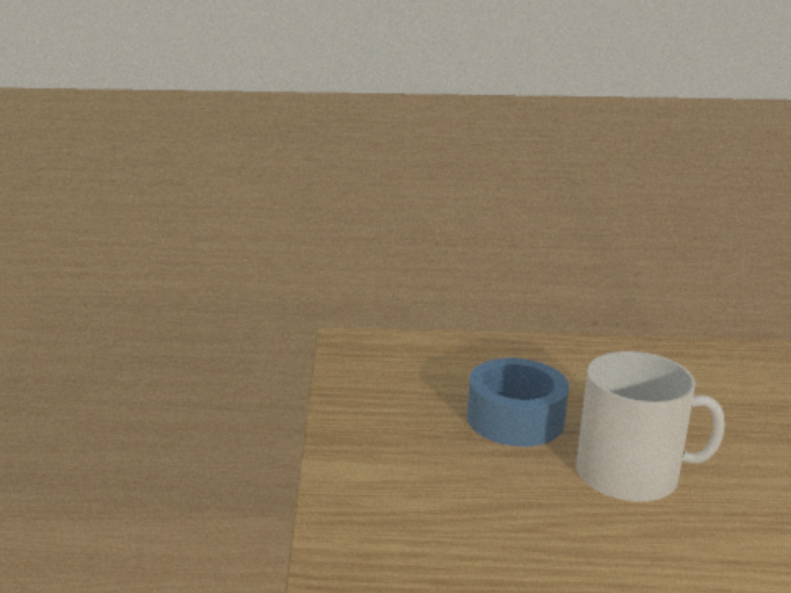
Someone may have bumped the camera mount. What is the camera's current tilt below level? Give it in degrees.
26
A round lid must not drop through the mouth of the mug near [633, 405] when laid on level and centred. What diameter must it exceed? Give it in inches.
3.7
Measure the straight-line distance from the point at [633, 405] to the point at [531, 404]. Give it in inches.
5.3
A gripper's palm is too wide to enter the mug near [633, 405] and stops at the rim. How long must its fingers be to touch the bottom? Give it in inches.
4.0
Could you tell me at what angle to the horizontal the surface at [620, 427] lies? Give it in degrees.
90
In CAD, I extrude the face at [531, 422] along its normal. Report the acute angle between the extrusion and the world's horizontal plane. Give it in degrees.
0
